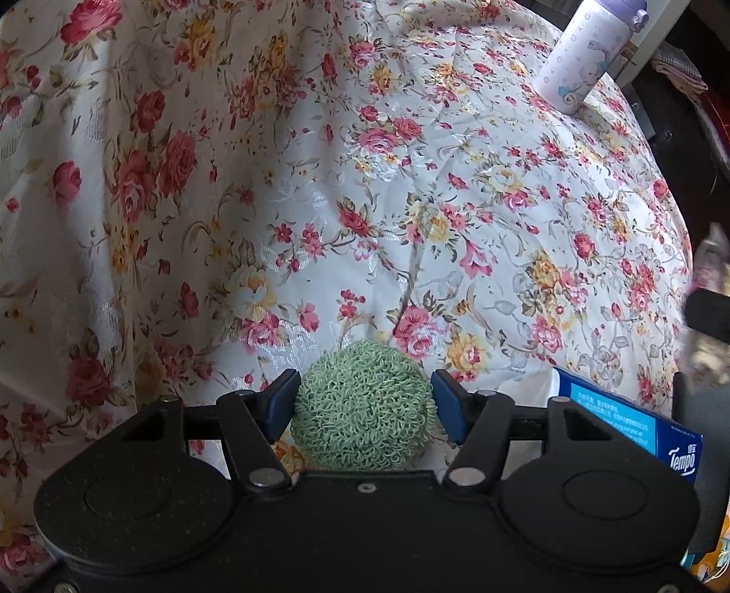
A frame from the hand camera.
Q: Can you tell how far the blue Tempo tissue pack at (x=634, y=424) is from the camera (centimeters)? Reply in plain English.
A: Seen from the camera, the blue Tempo tissue pack at (x=634, y=424) lies at a depth of 11.9 centimeters.
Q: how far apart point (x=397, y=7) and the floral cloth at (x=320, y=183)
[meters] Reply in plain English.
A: The floral cloth at (x=320, y=183) lies at a distance from point (x=397, y=7) of about 0.287 meters.
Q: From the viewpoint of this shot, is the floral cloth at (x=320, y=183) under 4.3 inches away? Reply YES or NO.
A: NO
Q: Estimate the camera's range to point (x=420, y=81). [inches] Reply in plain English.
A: Point (x=420, y=81) is at a depth of 10.3 inches.
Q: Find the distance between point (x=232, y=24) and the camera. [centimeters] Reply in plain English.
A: Point (x=232, y=24) sits 11.8 centimeters from the camera.
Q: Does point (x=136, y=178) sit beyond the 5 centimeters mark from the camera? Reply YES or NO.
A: YES
